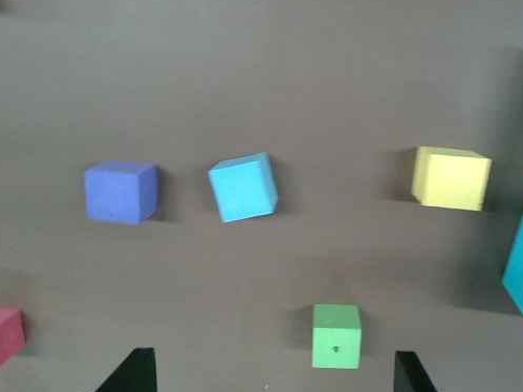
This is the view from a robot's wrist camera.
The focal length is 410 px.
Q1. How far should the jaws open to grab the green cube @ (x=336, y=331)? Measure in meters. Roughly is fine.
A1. 0.06 meters.

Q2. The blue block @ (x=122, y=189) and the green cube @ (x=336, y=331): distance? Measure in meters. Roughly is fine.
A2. 0.31 meters.

